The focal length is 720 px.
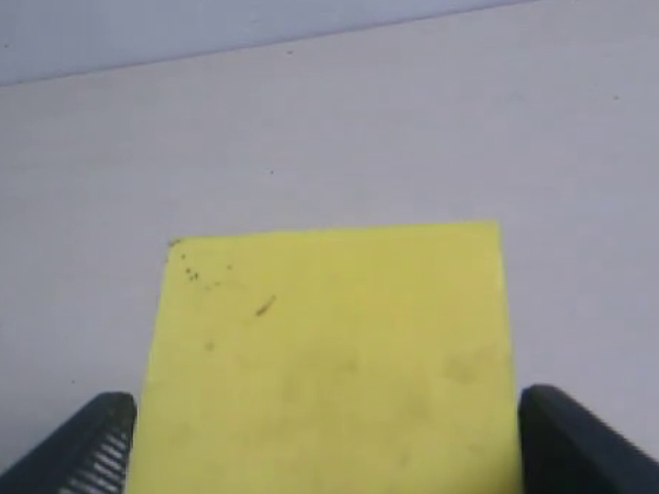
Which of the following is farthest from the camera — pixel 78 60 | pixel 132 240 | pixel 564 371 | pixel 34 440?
pixel 78 60

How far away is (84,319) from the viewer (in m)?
0.403

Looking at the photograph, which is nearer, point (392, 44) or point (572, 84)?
point (572, 84)

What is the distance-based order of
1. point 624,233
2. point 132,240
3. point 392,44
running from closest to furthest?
point 624,233
point 132,240
point 392,44

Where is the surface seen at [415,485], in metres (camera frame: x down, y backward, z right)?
(0.034, -0.102, 0.012)

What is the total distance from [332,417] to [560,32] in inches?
14.81

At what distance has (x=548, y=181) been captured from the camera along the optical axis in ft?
1.186

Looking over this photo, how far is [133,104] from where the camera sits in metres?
0.521

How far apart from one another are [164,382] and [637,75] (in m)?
0.348

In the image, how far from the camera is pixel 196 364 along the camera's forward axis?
0.118 m

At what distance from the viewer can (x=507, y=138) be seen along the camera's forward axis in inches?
15.29

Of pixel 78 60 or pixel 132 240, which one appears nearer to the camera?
pixel 132 240

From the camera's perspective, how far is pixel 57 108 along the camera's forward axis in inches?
21.61

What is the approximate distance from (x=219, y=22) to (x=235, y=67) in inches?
1.26

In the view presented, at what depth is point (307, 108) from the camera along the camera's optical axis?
17.97 inches

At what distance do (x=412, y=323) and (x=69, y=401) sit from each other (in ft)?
0.990

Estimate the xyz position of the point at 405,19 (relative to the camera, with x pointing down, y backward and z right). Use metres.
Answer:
(-0.150, -0.478, 0.050)

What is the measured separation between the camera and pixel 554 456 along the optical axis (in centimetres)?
10.4

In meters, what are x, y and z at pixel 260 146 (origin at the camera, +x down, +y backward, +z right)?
(-0.062, -0.447, -0.043)

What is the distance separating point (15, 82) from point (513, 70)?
0.396 metres

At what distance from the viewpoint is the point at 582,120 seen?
379mm

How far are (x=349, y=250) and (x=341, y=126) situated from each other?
32.0 cm

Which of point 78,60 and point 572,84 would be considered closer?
point 572,84
